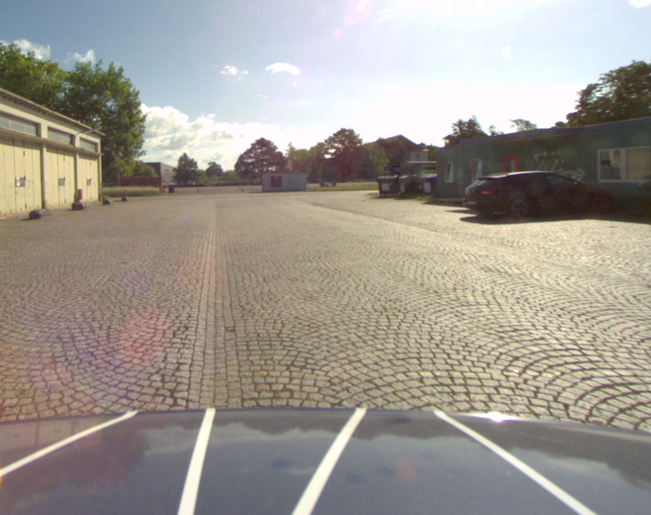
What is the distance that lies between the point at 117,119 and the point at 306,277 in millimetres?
38878

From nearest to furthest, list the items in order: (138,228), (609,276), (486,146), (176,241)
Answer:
(609,276) < (176,241) < (138,228) < (486,146)

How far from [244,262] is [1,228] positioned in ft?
37.0

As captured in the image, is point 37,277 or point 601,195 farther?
point 601,195

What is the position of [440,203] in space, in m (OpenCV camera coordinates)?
(5.39, -2.84, 24.38)

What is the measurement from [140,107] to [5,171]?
22.5 m

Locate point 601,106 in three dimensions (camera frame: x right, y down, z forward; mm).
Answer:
(22000, -12882, 42500)

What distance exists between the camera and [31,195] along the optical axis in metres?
19.8

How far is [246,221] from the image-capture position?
16963 millimetres

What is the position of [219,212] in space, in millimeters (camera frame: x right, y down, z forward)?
(-5605, -2220, 22507)

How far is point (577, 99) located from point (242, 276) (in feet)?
142

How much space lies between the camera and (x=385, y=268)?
833cm

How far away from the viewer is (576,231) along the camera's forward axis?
44.0 feet

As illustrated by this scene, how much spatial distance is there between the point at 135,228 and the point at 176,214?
650 cm

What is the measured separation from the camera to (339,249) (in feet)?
33.8

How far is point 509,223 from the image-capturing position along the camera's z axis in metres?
15.3

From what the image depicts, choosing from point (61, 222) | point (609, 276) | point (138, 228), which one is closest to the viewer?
point (609, 276)

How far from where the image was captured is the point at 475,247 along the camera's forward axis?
37.0 ft

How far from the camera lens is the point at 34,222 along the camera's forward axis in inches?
611

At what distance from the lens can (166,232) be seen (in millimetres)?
13641

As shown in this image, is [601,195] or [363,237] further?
[601,195]

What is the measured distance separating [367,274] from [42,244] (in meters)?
8.27

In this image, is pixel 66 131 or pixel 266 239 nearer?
pixel 266 239
